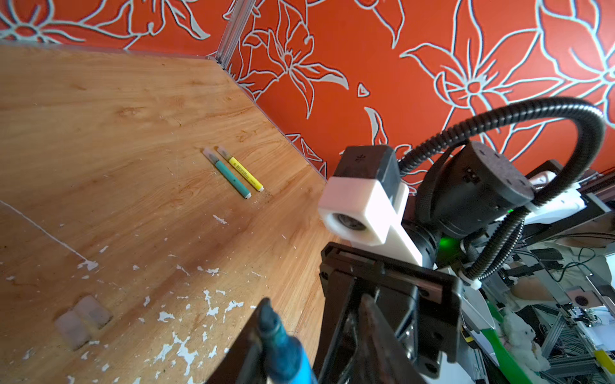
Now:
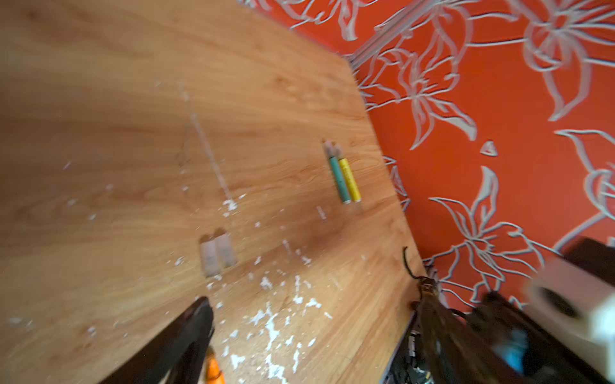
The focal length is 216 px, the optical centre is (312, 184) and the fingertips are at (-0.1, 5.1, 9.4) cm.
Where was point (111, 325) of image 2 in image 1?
out of view
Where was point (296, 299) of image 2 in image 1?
[210, 312]
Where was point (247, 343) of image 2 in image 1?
[157, 382]
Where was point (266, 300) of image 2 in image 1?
[170, 332]
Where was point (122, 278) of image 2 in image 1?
out of view
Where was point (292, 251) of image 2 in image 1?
[192, 271]
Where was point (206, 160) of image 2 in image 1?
[36, 235]
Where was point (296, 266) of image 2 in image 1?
[201, 282]
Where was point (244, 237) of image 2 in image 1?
[120, 287]
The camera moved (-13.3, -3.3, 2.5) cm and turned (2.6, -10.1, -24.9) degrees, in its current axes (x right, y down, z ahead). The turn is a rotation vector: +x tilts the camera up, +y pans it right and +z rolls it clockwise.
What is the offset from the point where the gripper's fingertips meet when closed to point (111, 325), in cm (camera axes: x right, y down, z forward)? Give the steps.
In image 1: out of view, so can't triangulate
Depth: about 18.0 cm
Right of the camera: about -16.8 cm
Down from the camera: about 11.0 cm
From the fingertips = (right, down, depth) - fingertips = (-16.8, 11.0, 18.0) - (-0.1, 5.1, 9.4) = (-16.7, 5.9, 8.6) cm
Is that point where the fingertips would close? no
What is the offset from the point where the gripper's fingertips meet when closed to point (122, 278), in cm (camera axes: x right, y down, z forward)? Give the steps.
In image 1: out of view, so can't triangulate
Depth: about 19.2 cm
Right of the camera: about -17.0 cm
Down from the camera: about 7.9 cm
From the fingertips = (right, down, depth) - fingertips = (-17.0, 7.9, 19.2) - (-0.1, 5.1, 9.4) = (-16.9, 2.8, 9.8) cm
Is that point where the fingertips would close? no
